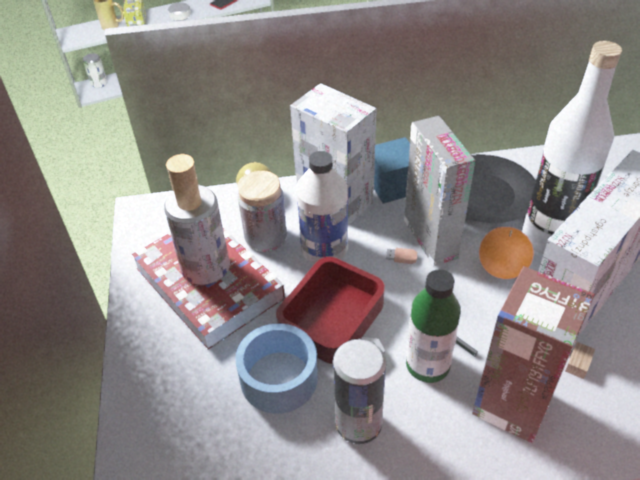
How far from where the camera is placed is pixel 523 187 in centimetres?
102.8

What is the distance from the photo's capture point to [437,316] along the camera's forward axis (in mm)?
729

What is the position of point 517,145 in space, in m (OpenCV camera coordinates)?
(0.442, -0.211, 1.524)

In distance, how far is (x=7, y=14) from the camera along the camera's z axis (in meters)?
3.19

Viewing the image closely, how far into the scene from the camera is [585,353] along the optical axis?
81.5 cm

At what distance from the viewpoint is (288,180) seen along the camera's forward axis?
1073mm

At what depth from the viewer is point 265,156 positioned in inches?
56.68

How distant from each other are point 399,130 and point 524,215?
0.52 metres

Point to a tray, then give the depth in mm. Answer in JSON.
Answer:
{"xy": [333, 305], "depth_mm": 896}

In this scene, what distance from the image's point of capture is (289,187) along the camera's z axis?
106.1cm

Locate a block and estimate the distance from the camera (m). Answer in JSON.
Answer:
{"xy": [580, 360], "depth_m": 0.809}

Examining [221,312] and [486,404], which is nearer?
[486,404]

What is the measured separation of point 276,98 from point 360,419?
78.8cm

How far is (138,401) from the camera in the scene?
0.81 meters

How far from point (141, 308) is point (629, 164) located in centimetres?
64.4

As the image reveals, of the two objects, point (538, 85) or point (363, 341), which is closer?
point (363, 341)

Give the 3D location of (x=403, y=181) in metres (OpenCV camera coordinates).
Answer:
(0.124, -0.087, 1.011)

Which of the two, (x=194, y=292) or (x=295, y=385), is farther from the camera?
(x=194, y=292)

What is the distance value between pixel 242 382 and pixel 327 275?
0.21 meters
